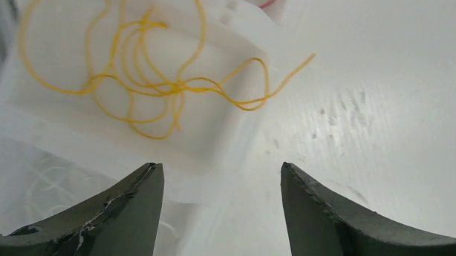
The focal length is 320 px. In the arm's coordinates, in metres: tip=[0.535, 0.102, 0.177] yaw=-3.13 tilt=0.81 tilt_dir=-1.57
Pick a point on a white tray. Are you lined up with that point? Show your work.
White tray: pixel (232, 144)
Going straight down, the gripper lands at: (222, 143)
Error right in the picture ≈ 0.008 m
Error up in the picture ≈ 0.000 m
Picture right, in the arm's axes = (cos(yaw), sin(yaw)) = (cos(-3.13), sin(-3.13)) = (-1.000, -0.012)
Picture up, in the arm's axes = (-sin(yaw), cos(yaw)) = (0.012, -1.000)
Move = error right * picture right + error up * picture up = 0.008 * (-1.000, -0.012) + 0.000 * (0.012, -1.000) = (-0.008, 0.000) m
Goal = tip + move = (0.535, 0.102) + (-0.008, 0.000) = (0.527, 0.102) m
Distance to move = sqrt((-0.008)^2 + 0.000^2) = 0.008 m
Lined up (within 0.02 m)? 0.008 < 0.02, so yes
